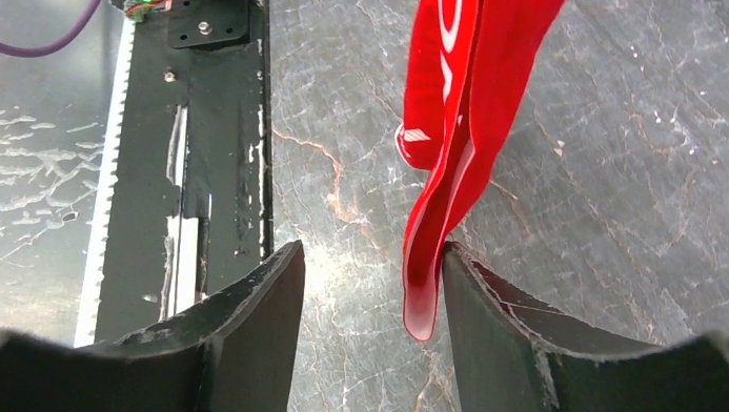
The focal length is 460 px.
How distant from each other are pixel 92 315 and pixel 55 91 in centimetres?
20.5

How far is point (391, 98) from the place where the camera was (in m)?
0.354

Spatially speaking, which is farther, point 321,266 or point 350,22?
point 350,22

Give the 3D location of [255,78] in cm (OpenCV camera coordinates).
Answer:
(-9.0, -10.5, 37.5)

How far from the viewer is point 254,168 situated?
0.342 meters

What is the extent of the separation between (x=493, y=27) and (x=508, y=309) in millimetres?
62

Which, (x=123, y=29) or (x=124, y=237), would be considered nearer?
(x=124, y=237)

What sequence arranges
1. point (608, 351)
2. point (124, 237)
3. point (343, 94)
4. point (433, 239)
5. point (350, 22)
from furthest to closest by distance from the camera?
point (350, 22), point (343, 94), point (124, 237), point (433, 239), point (608, 351)

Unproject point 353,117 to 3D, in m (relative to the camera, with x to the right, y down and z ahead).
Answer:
(-0.008, -0.069, 0.351)

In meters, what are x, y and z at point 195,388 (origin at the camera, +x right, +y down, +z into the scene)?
(-0.023, 0.024, 0.062)

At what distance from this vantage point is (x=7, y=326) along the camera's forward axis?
1.023 feet

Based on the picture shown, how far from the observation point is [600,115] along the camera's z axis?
0.329 m

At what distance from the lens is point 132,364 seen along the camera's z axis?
0.046 metres

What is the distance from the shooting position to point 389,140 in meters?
0.340

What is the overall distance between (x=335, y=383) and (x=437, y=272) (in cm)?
16.1

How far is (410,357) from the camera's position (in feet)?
0.915

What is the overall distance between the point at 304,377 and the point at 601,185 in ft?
0.771

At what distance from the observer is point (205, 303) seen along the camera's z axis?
0.093 m

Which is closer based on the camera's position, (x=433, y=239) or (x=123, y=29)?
(x=433, y=239)

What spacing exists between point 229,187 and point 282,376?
9.59 inches

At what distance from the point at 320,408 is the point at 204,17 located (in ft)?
1.086

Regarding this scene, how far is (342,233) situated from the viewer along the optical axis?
12.40 inches

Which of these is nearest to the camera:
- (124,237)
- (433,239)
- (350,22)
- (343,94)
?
(433,239)
